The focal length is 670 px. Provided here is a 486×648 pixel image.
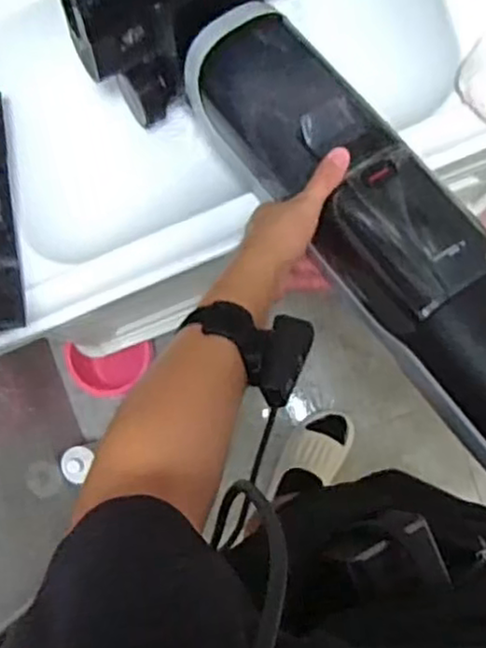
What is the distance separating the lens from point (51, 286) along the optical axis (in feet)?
2.623

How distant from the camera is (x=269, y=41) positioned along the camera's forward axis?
2.408 ft

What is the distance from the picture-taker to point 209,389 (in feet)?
1.622

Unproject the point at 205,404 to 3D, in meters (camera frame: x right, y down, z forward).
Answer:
(-0.027, 0.059, 0.484)

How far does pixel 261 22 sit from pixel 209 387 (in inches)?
17.19

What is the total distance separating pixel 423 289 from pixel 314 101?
0.214 meters

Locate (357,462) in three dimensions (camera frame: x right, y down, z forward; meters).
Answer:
(0.253, 0.310, 1.471)

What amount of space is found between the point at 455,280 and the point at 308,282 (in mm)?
164

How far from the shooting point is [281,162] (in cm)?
69.0

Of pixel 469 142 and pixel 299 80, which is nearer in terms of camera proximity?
pixel 299 80

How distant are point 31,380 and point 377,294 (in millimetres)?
931

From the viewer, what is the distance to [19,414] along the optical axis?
3.811ft

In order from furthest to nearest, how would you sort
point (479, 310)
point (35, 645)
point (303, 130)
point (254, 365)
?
point (303, 130)
point (479, 310)
point (254, 365)
point (35, 645)

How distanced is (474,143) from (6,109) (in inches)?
21.55

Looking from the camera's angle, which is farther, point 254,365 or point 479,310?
point 479,310

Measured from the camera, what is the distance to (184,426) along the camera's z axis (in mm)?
451

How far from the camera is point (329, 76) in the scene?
71.3 centimetres

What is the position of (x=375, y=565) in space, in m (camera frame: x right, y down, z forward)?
(0.073, 0.133, 0.356)

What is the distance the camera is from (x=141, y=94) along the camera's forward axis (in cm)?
83.0

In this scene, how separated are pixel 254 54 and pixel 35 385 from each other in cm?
88.6

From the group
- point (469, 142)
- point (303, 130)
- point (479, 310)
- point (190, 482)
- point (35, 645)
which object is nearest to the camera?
point (35, 645)

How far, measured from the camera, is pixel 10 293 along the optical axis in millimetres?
775
